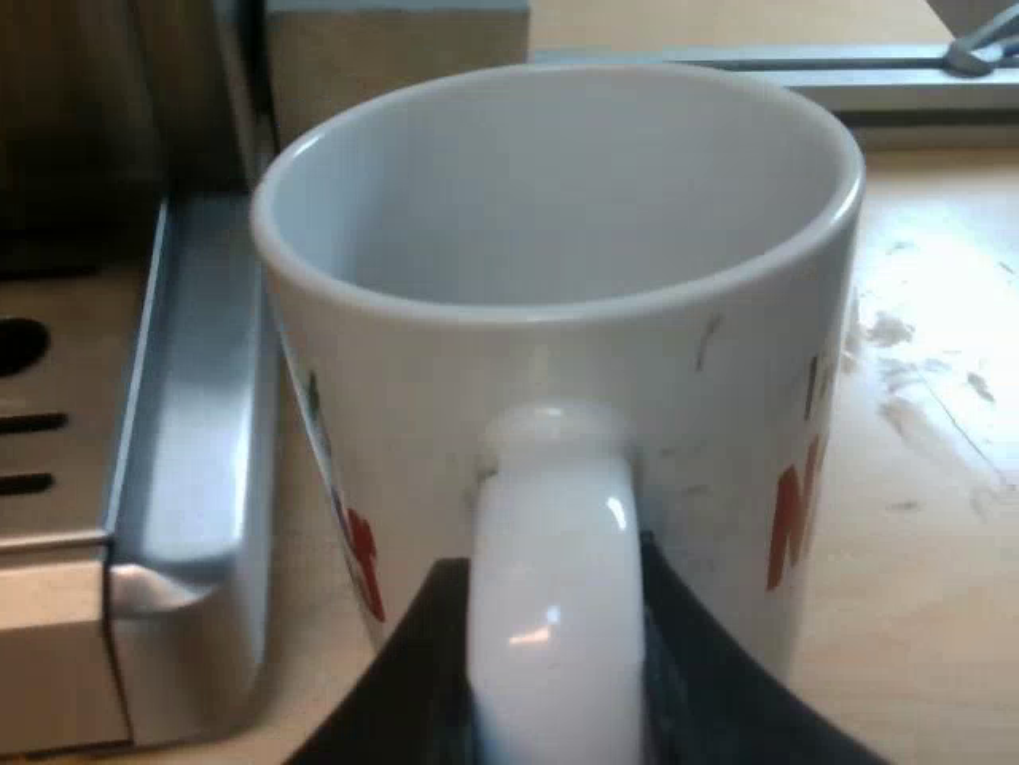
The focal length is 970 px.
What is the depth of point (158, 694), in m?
0.192
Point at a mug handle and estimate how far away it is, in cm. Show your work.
Position in the image: (553, 601)
Opposite edges: (470, 584), (640, 584)
Size in pixels = 640 - 470 = 170 px
True size ~ 1.6 cm
Depth = focal length * true size / size in pixels = 970 * 1.6 / 170 = 9.1 cm
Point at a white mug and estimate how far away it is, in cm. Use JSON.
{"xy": [558, 282], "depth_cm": 17.3}
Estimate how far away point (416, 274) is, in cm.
16.6
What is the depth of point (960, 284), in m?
0.338
